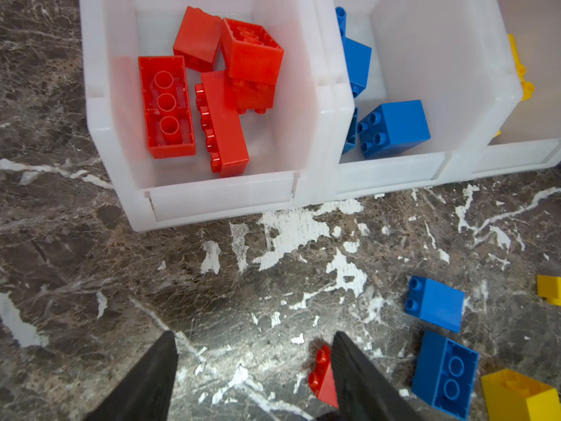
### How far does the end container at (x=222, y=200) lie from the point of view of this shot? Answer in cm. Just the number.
14.7

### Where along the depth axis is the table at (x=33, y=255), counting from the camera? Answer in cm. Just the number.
14.2

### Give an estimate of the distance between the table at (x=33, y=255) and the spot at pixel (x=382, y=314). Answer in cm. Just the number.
26.8

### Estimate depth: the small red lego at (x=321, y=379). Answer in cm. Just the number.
17.6

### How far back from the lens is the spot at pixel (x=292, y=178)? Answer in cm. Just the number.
15.6

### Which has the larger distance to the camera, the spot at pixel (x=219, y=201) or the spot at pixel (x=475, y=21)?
spot at pixel (x=475, y=21)

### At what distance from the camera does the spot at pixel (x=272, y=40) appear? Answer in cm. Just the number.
15.7

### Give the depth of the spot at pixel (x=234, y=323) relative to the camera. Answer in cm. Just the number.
17.6

